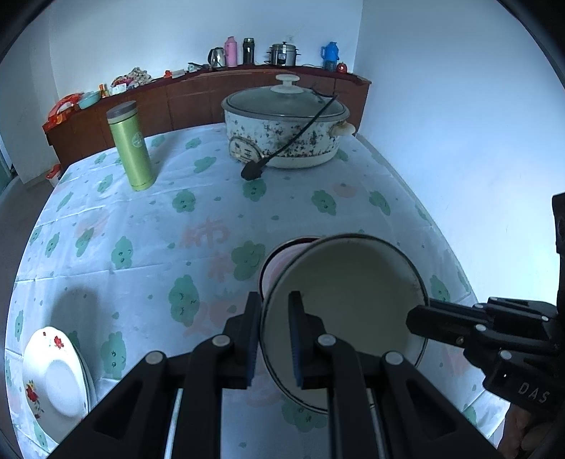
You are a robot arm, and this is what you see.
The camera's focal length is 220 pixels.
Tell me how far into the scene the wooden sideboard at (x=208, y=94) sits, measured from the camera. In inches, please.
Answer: 65.7 in.
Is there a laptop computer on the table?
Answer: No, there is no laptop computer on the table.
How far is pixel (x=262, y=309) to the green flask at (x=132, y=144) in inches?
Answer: 15.6 in.
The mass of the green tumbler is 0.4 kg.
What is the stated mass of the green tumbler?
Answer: 0.4 kg
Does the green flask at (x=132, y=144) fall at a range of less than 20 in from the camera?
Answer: Yes.
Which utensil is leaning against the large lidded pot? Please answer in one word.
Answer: Ladle
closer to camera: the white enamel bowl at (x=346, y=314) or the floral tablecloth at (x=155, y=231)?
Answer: The white enamel bowl.
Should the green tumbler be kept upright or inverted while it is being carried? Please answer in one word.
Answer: Upright
